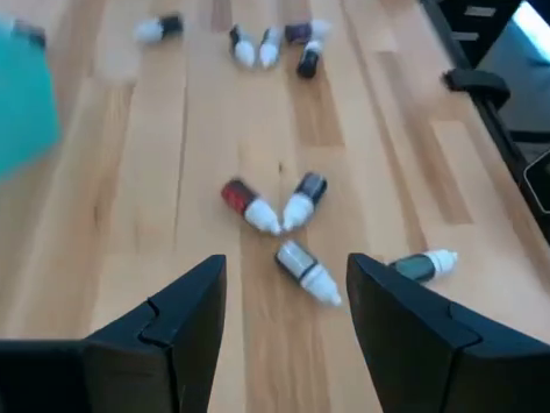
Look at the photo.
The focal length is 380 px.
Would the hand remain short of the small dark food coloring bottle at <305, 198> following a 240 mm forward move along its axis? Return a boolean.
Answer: False
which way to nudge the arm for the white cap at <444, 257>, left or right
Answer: Right, as far as I can tell.
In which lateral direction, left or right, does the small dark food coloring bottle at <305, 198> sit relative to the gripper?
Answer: Right.
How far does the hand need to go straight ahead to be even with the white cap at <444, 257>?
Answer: Looks like 125 mm.
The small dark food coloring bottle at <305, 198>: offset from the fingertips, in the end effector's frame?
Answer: It's 24 mm right, 27 mm down and 149 mm forward in the gripper's frame.
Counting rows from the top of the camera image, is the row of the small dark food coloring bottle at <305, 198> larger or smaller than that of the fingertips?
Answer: The row number is smaller for the small dark food coloring bottle at <305, 198>.
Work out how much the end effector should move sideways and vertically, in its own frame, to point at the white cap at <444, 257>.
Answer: In the gripper's own frame, pointing the fingers straight at the white cap at <444, 257> calls for a shift of 115 mm right and 60 mm down.
